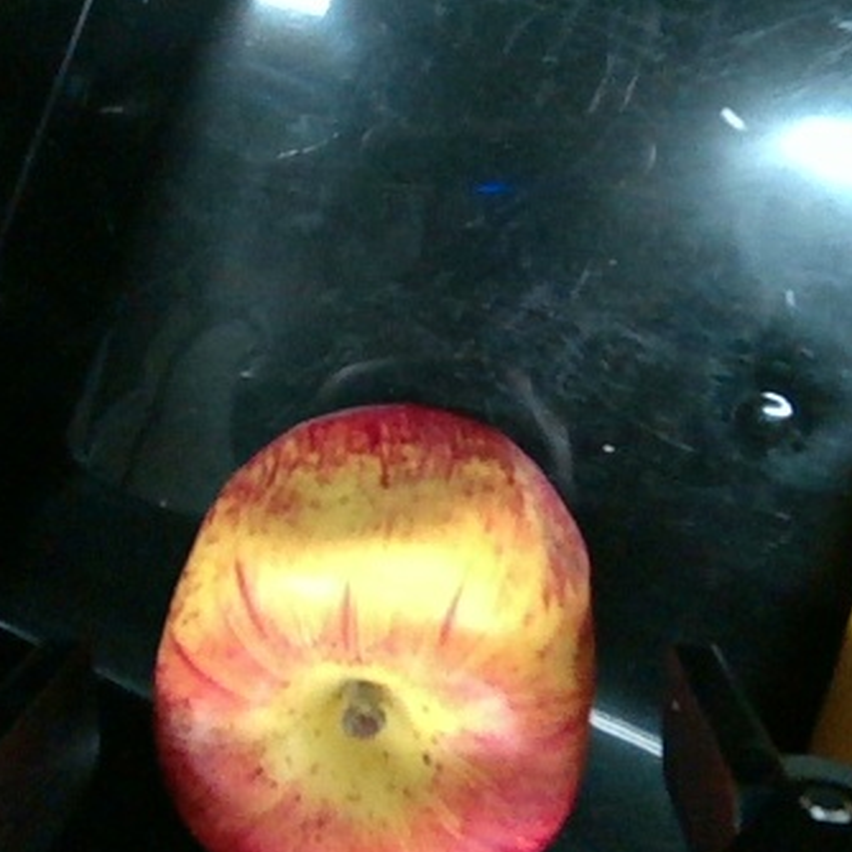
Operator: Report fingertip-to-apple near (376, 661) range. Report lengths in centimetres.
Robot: 3.9
